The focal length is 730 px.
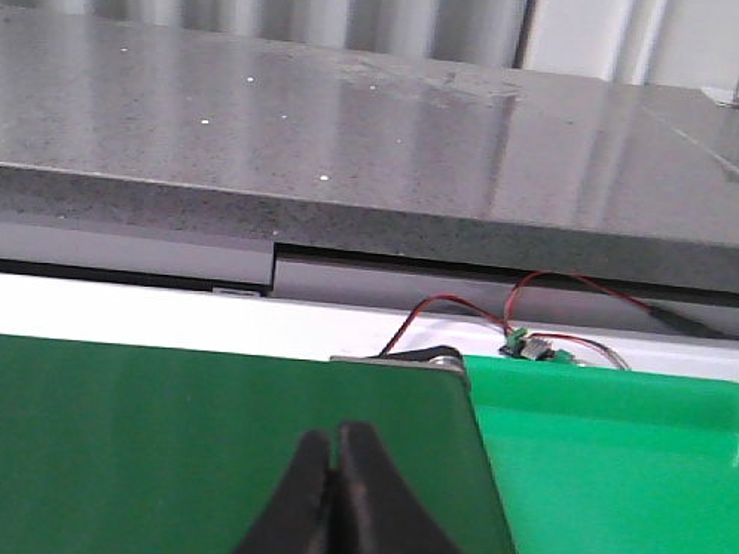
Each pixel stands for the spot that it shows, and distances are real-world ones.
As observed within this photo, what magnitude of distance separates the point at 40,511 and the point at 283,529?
24.1cm

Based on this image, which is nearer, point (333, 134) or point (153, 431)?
point (153, 431)

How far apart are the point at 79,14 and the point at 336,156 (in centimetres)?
60.2

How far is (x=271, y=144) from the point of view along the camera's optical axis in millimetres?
651

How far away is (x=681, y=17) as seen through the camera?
1.136 metres

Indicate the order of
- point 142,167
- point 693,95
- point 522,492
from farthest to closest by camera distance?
1. point 693,95
2. point 142,167
3. point 522,492

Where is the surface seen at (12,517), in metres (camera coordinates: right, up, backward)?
(-0.137, -0.093, -0.276)

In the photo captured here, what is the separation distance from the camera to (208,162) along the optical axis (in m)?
0.586

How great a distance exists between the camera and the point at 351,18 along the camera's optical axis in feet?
3.490

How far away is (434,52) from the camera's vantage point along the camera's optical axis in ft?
3.641

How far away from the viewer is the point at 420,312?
0.605 meters

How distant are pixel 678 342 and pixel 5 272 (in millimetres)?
547

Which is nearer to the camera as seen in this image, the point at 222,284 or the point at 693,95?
the point at 222,284

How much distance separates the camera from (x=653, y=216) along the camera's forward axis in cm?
61.6

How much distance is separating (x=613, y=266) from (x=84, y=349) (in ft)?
1.312

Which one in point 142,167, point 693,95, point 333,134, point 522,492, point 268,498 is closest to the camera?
point 268,498

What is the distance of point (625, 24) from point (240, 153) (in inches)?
29.82

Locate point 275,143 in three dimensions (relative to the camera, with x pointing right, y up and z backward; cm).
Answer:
(-8.5, 12.1, -65.8)

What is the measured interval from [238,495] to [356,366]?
116 millimetres

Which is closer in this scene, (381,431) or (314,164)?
(381,431)

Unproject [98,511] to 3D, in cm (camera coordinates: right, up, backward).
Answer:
(-10.7, -9.3, -28.5)

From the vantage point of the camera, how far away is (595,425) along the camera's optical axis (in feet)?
1.631

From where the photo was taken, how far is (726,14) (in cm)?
114.1
